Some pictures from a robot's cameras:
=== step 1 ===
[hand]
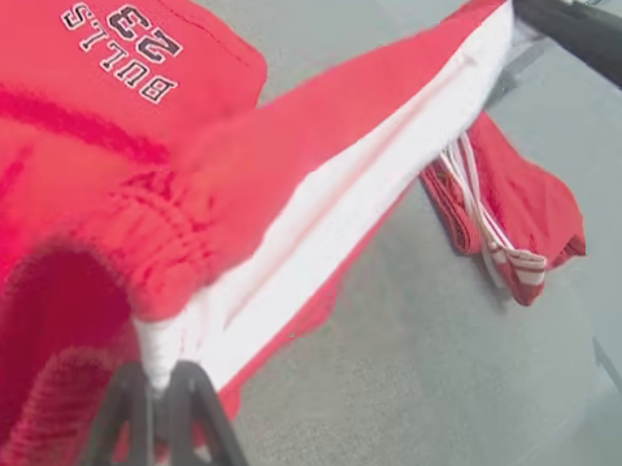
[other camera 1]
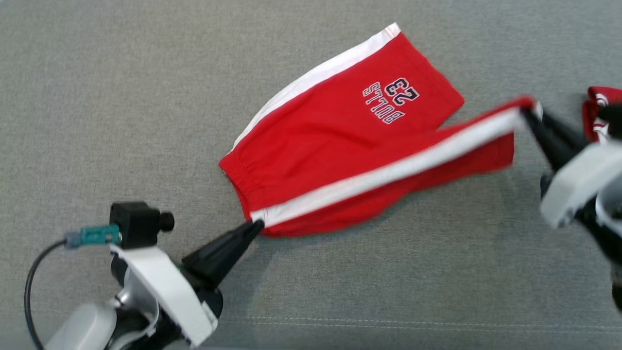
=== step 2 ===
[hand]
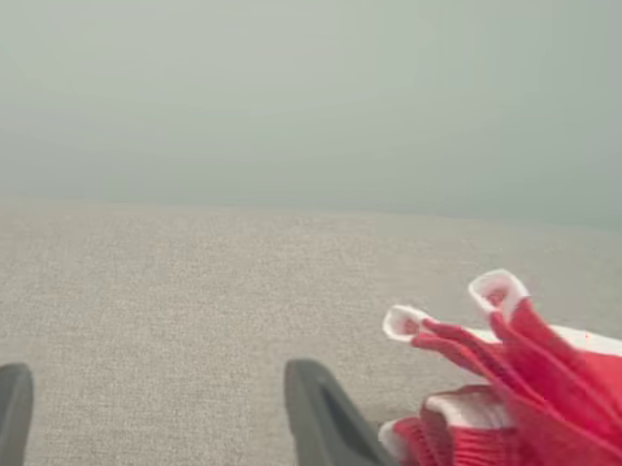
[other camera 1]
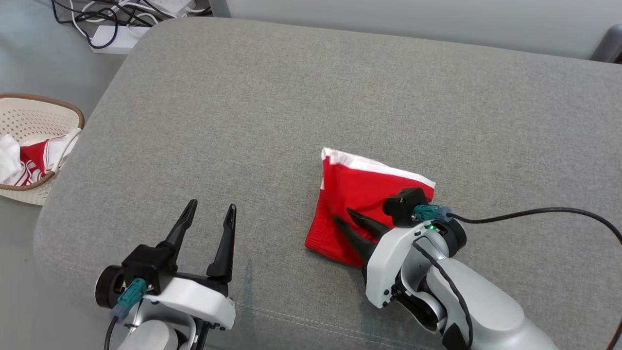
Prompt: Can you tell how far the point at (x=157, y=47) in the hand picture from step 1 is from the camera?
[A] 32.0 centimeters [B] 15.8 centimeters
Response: A

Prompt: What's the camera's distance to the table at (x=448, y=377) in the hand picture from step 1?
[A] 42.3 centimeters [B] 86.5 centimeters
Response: A

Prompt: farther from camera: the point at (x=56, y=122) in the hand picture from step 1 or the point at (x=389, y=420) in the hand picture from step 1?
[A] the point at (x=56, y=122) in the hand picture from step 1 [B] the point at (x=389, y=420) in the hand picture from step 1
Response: B

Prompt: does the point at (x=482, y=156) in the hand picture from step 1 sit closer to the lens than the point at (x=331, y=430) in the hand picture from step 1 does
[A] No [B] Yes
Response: A

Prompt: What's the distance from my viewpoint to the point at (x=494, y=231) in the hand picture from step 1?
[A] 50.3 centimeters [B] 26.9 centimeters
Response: A

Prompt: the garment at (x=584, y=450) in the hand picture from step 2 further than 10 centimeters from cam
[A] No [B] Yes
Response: B

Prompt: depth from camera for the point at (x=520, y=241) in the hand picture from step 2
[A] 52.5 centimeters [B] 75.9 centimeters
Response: A

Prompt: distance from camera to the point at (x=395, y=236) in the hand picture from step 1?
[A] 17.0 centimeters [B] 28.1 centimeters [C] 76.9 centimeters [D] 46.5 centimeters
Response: D

